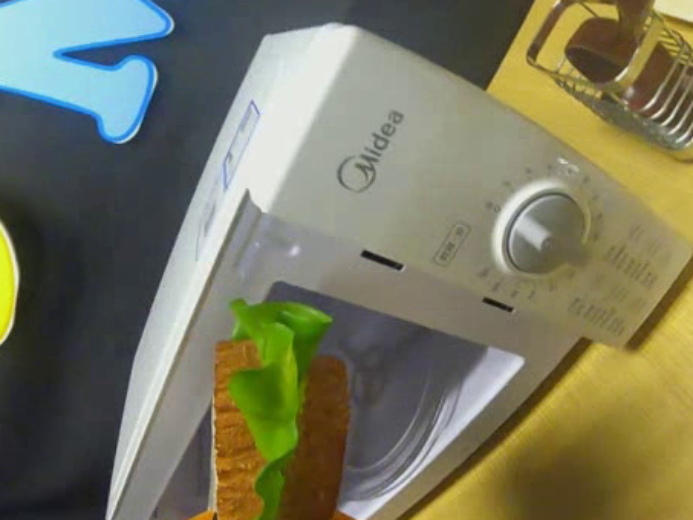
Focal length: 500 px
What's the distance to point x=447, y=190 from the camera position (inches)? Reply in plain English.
The range from the camera to point x=447, y=190 is 7.1 inches.
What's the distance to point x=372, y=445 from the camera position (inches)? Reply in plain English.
The range from the camera to point x=372, y=445 is 15.7 inches.
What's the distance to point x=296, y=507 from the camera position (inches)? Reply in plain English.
The range from the camera to point x=296, y=507 is 4.3 inches.
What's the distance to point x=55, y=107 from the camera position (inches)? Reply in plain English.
The range from the camera to point x=55, y=107 is 17.8 inches.
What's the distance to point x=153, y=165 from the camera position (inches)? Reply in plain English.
The range from the camera to point x=153, y=165 is 19.8 inches.
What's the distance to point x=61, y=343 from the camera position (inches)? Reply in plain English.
The range from the camera to point x=61, y=343 is 22.5 inches.
